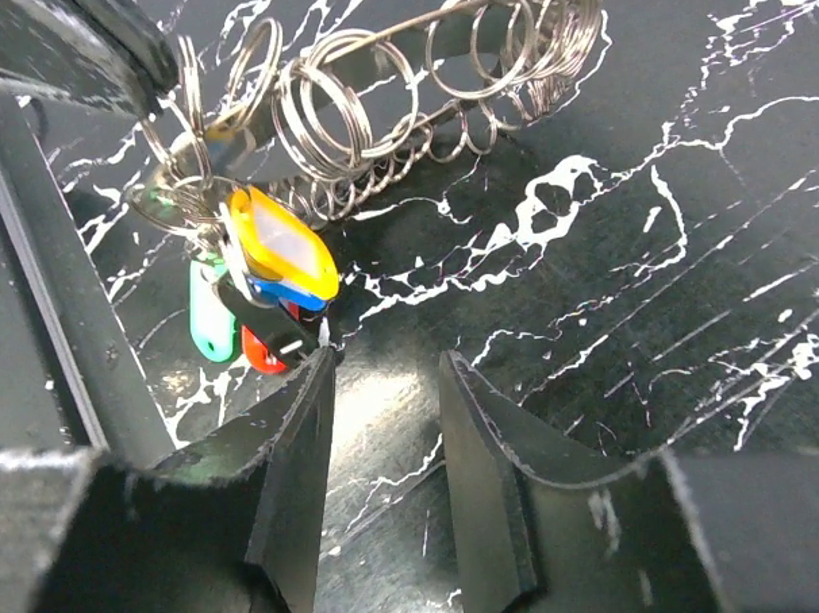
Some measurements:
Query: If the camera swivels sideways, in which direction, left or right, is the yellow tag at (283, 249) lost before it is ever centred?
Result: Right.
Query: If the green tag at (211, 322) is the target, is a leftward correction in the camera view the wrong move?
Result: No.
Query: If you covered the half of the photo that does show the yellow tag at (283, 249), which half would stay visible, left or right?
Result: Right.
